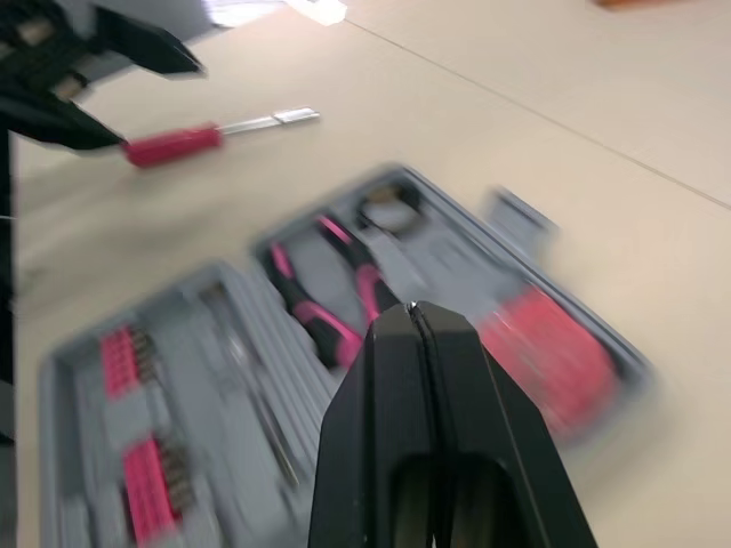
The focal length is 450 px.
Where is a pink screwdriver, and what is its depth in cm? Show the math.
Pixel: (173, 145)
Endpoints: (127, 158), (314, 109)
Span in the image = √((314 - 127)² + (158 - 109)²) = 193 px
Real span ≈ 17.5 cm
Depth = focal length · real span / span in the image = 450 · 17.5 / 193 = 40.8 cm
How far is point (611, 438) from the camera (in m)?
0.18
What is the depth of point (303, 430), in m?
0.20
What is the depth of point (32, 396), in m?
0.26
